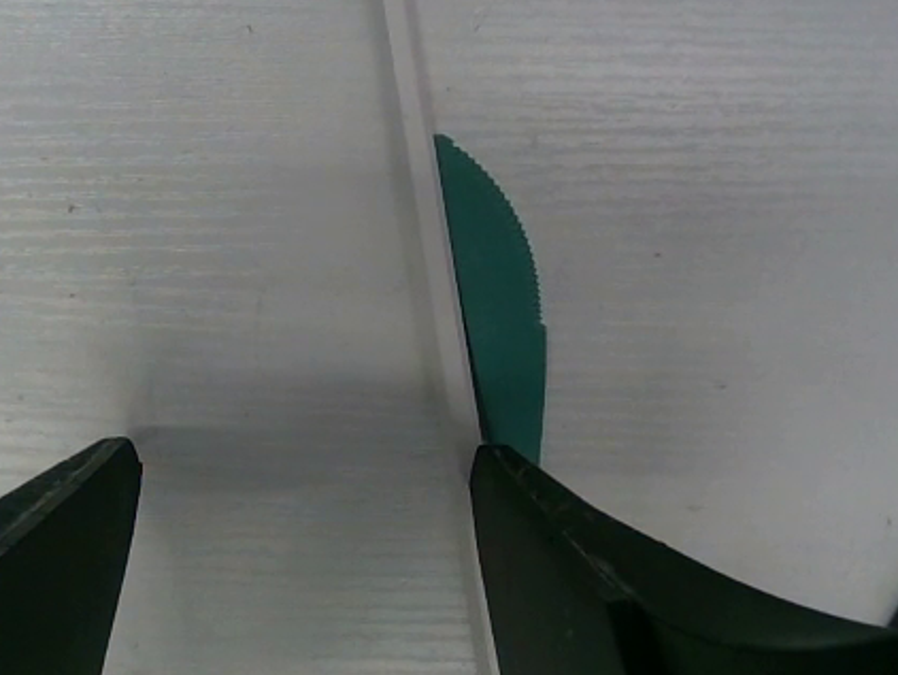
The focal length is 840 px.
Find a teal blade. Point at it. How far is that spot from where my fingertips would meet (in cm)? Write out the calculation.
Where the fingertips would meet: pixel (303, 459), depth ≈ 14.9 cm
Teal blade: pixel (496, 297), depth ≈ 14.4 cm
Ahead = object depth - fingertip depth = 14.4 - 14.9 = -0.5 cm
Right of the fingertips ≈ 3.4 cm
Down from the fingertips ≈ -2.9 cm
Total distance = √(ahead² + right² + down²) = √((-0.5)² + 3.4² + (-2.9)²) = 4.5 cm
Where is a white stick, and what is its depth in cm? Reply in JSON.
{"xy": [411, 139], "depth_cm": 13.5}
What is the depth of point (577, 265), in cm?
14.3
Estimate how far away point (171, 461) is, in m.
0.154
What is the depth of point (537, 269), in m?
0.143
